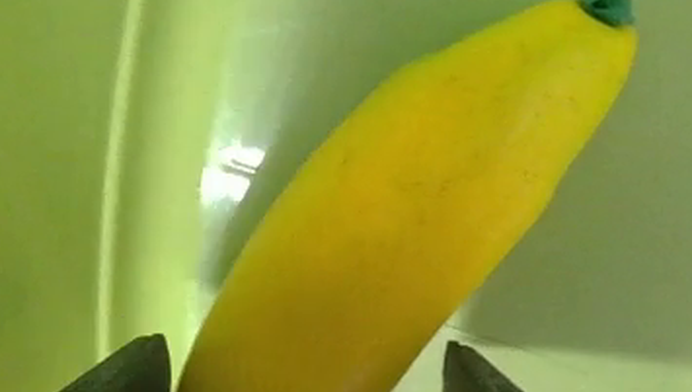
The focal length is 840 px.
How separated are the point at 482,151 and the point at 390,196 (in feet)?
0.045

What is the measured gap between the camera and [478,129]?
0.378 ft

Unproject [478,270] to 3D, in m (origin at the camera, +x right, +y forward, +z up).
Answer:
(0.019, 0.123, -0.011)

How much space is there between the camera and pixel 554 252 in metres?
0.145

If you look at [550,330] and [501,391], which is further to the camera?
[550,330]

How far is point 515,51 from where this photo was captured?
4.61 inches

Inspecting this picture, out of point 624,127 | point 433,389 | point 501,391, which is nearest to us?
point 501,391

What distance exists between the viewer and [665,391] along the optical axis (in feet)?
0.495

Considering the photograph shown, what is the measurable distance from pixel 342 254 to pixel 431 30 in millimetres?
40

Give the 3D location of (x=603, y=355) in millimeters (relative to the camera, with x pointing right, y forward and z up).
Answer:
(47, 150, -29)

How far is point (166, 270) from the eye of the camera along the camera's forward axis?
0.491 ft

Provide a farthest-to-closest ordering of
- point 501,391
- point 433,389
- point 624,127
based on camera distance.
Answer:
point 433,389 > point 624,127 > point 501,391

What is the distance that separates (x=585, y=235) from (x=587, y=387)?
0.031 meters

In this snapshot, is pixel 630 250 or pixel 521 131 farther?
pixel 630 250

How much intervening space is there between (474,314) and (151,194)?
61 mm

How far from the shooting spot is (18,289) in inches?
4.72

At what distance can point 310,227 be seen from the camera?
0.120 meters

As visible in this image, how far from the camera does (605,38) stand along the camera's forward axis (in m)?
0.121

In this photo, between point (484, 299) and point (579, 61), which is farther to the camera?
point (484, 299)

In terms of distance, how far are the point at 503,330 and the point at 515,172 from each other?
0.045 metres

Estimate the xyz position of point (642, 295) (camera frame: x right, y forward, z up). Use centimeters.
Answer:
(5.1, 14.4, -1.7)

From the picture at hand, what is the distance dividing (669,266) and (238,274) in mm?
72

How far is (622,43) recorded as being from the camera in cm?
12.3
